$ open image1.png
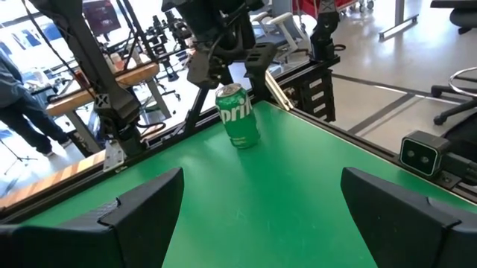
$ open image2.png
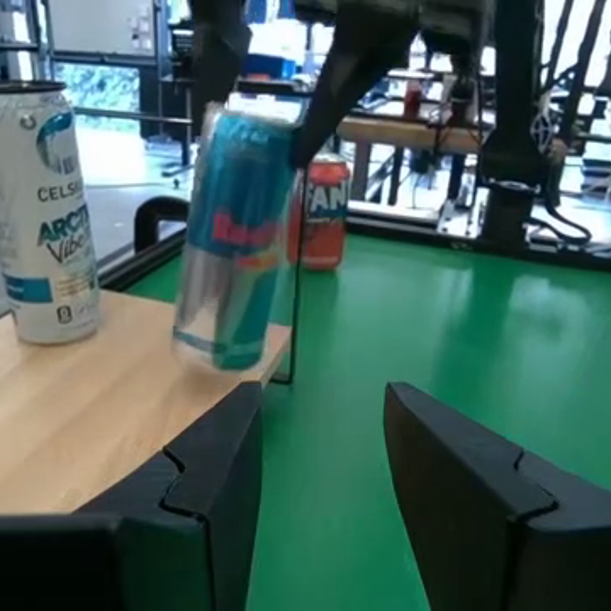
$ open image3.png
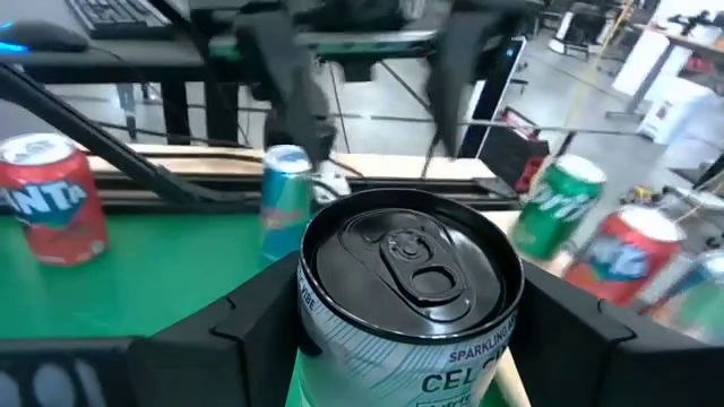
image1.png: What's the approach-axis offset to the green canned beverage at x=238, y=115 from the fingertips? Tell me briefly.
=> I'd say 37.0 cm.
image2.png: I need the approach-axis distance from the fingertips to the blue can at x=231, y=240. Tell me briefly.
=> The blue can at x=231, y=240: 18.2 cm.
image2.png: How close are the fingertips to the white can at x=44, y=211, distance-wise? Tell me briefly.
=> 27.0 cm in a straight line.
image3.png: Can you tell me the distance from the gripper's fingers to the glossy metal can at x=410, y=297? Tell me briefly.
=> It's 2.8 cm.
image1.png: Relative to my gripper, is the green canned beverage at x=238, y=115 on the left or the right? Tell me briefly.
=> Confirmed: left.
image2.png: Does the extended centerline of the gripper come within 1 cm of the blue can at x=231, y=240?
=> no
